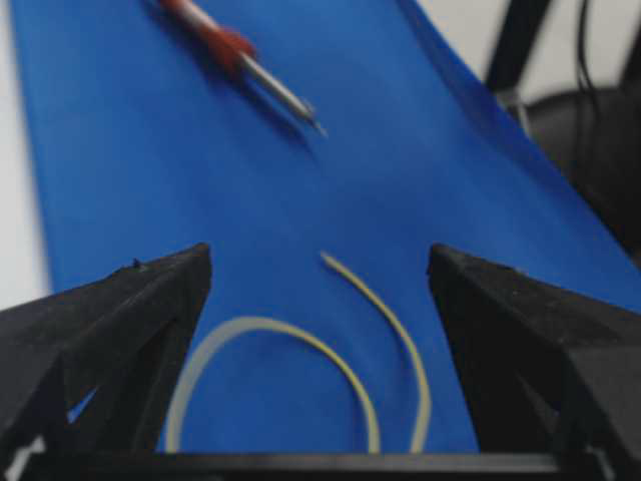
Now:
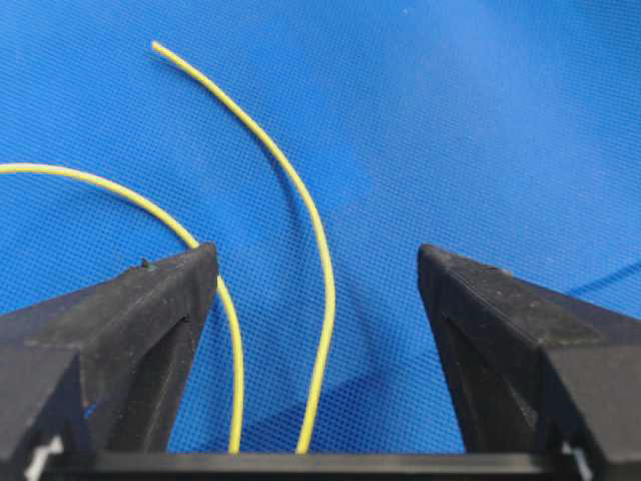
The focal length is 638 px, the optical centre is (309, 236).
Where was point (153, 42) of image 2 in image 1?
[321, 251]
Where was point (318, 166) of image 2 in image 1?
[416, 329]
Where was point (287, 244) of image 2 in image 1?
[399, 373]
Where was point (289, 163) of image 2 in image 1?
[400, 327]
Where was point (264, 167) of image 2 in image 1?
[385, 328]
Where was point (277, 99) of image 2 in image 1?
[392, 288]
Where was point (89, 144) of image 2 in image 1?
[287, 312]
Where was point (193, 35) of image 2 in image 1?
[343, 249]
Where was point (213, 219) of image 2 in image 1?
[356, 357]
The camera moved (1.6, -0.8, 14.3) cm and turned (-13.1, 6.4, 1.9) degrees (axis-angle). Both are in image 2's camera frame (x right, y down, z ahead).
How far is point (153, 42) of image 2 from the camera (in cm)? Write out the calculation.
In image 1: (321, 251)
Lens distortion: small
Without the rotation = (321, 251) rotated by (13.1, -6.4, -1.9) degrees = (247, 104)
Parallax in x = 247 - 153 = 94 px
Pixels from centre = 247 - 309 = -62 px
Depth = (focal length * move right - pixels from centre * move ahead) / parallax = (638 * 1.6 - (-62) * 14.3) / 94 = (1020.8 - (-886.6)) / 94 = 1907.4 / 94 = 20.3 cm
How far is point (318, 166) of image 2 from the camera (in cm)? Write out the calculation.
In image 1: (416, 329)
Lens distortion: small
Without the rotation = (416, 329) rotated by (13.1, -6.4, -1.9) degrees = (344, 180)
Parallax in x = 344 - 318 = 26 px
Pixels from centre = 344 - 309 = 35 px
Depth = (focal length * move right - pixels from centre * move ahead) / parallax = (638 * 1.6 - 35 * 14.3) / 26 = (1020.8 - 500.5) / 26 = 520.3 / 26 = 20.0 cm
